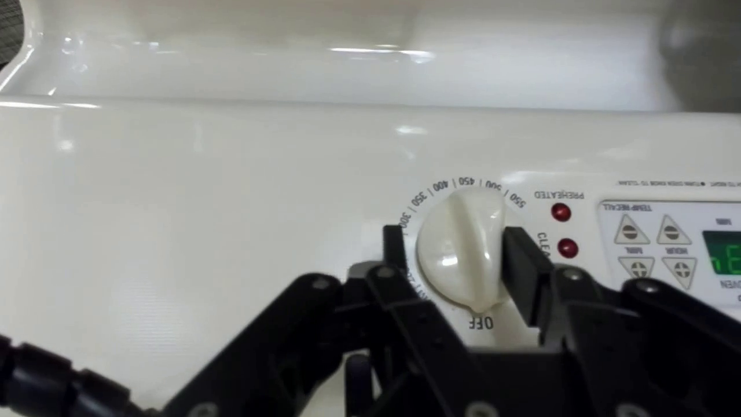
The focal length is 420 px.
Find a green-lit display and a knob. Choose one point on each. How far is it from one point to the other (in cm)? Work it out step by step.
Green-lit display: at (721, 241), depth ≈ 20.4 cm
Knob: at (459, 238), depth ≈ 19.0 cm
Gap across the image ≈ 12.9 cm
Depth gap = 20.4 - 19.0 = 1.4 cm
Straight-line distance = √(gap across the image² + depth gap²) = √(12.9² + 1.4²) = 13.0 cm
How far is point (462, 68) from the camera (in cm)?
35.2
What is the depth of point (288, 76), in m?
0.341
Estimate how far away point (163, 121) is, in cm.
21.6
